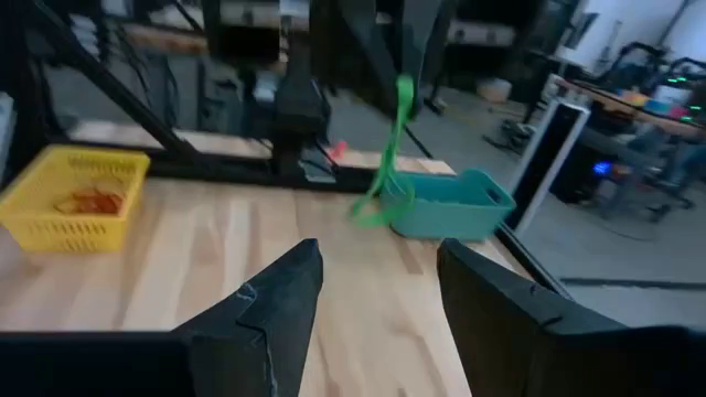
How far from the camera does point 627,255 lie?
96.38 inches

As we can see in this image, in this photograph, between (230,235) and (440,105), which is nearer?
(230,235)

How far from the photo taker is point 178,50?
1.42 m

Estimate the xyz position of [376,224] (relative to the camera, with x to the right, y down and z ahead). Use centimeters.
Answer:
(4.2, 4.6, 58.0)

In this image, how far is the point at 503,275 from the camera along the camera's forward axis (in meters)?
0.08

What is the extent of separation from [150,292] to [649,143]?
3575 mm

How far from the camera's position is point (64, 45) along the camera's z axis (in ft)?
1.45

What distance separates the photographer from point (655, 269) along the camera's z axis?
2.37 metres

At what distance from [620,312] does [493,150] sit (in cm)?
213.1

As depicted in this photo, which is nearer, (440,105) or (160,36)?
(160,36)

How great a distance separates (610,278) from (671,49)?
2.50m

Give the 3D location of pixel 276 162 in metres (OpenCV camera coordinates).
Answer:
(-0.124, -0.055, 0.602)

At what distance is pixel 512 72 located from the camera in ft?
0.74

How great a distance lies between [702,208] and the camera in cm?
351.6

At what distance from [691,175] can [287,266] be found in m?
3.91

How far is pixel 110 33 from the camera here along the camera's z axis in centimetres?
141.8

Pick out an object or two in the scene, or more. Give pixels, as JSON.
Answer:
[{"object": "green rubber band", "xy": [388, 154]}]

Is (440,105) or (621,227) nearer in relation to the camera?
(621,227)
